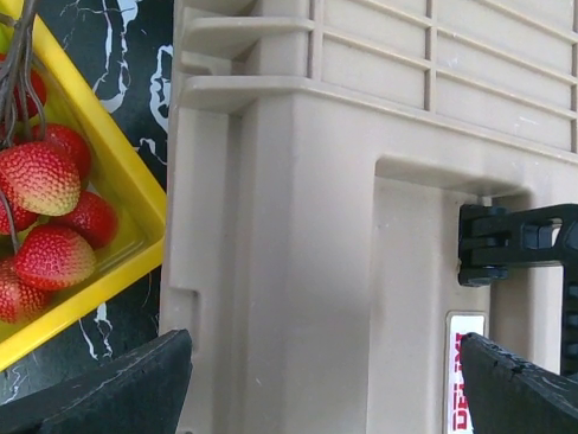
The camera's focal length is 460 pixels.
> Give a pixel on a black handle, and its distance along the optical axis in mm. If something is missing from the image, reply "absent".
<570, 272>, 157 mm
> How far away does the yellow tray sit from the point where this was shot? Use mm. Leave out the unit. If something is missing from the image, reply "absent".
277
